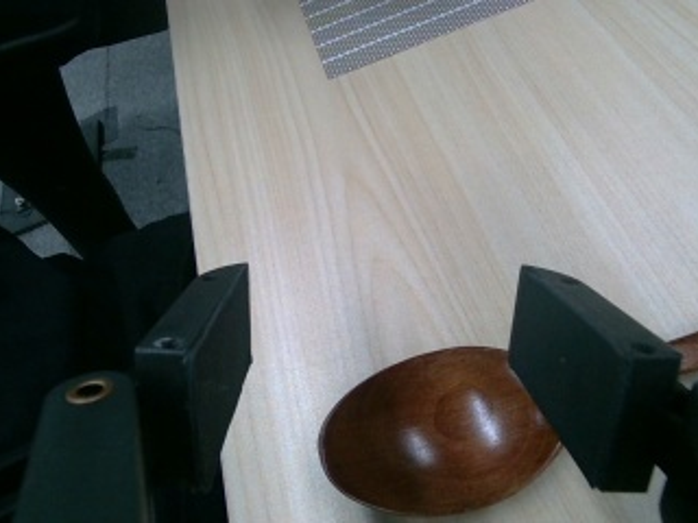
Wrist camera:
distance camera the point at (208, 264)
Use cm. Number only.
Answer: 18.7
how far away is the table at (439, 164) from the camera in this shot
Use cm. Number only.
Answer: 18.4
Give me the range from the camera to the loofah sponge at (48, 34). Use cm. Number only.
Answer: not visible
